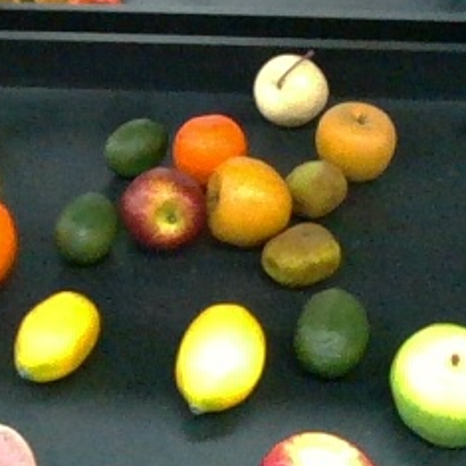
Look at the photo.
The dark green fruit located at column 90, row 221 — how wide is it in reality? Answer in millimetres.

57 millimetres

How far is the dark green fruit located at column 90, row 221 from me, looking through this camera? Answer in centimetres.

73.5 centimetres

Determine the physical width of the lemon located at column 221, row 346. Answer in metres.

0.067 metres

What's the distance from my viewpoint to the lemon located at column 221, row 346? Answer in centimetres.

58.9 centimetres

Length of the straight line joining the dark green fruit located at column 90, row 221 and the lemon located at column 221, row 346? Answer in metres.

0.199 metres

